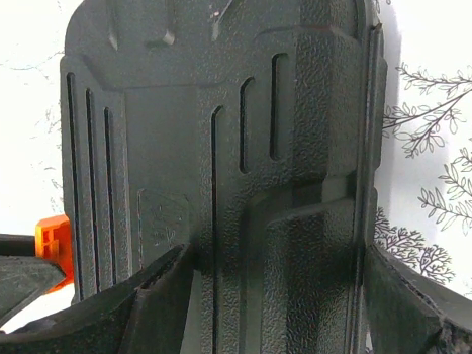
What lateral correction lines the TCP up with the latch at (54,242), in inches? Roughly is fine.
Left: 4 in
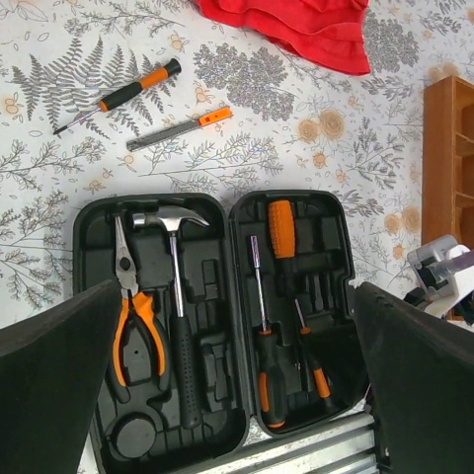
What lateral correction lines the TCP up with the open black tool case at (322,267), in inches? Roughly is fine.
Right: 4 in
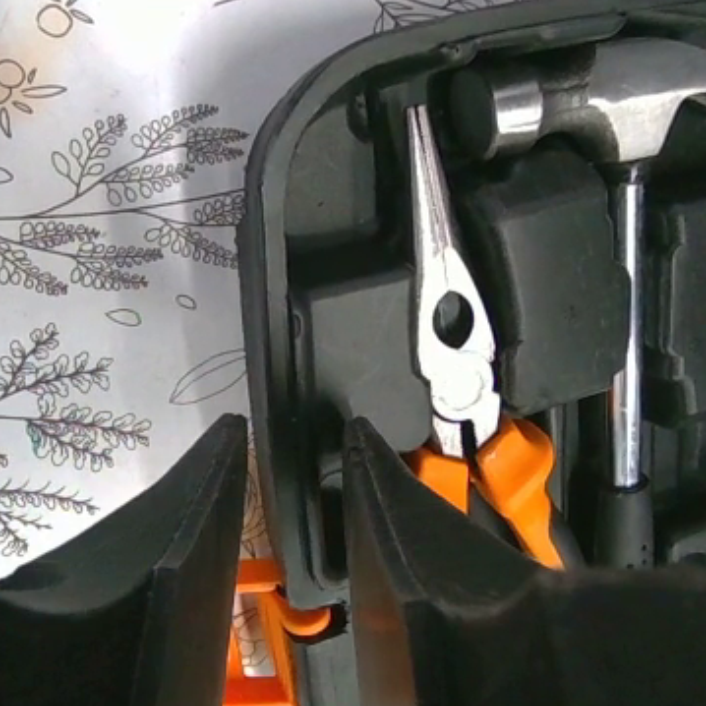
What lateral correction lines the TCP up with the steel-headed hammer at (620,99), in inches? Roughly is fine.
Right: 3 in
